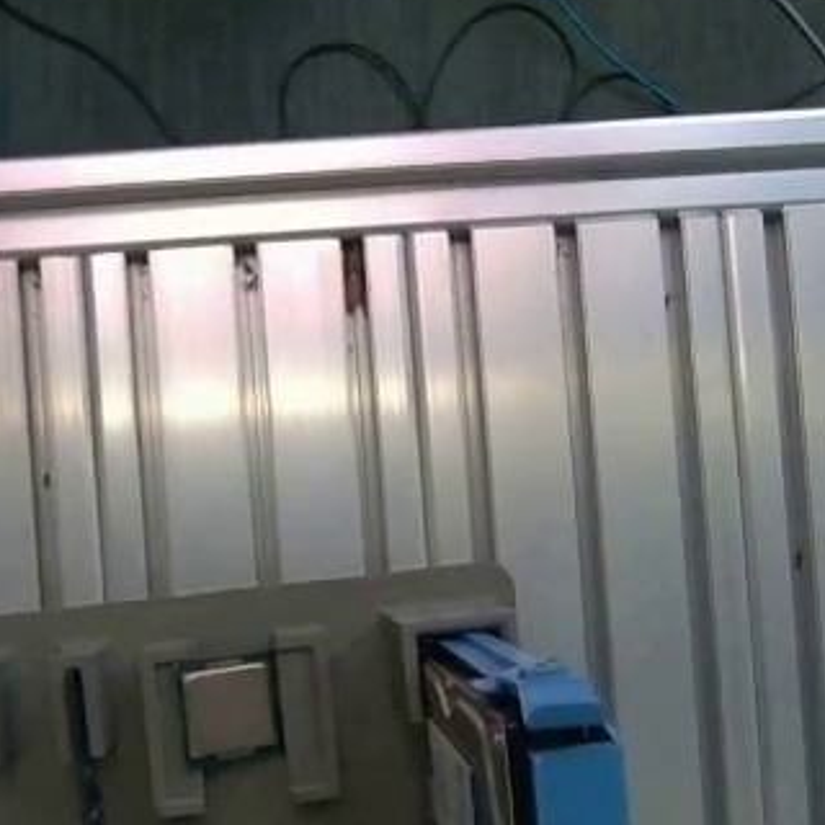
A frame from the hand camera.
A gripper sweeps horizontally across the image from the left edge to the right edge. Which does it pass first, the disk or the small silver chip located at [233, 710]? The small silver chip.
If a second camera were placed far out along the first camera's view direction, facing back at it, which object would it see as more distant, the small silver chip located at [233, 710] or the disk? The disk.
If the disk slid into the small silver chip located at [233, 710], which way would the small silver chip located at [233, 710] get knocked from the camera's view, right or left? Left.
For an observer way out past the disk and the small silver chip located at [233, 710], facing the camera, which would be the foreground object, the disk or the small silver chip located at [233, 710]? The small silver chip.
